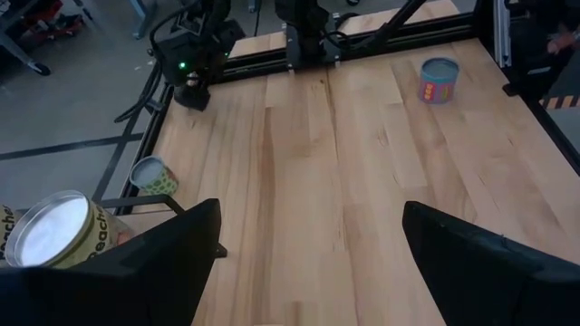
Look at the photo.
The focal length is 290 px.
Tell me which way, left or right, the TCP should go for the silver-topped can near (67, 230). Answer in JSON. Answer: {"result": "left"}
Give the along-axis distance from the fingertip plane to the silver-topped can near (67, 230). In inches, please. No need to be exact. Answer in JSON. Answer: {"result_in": 4}
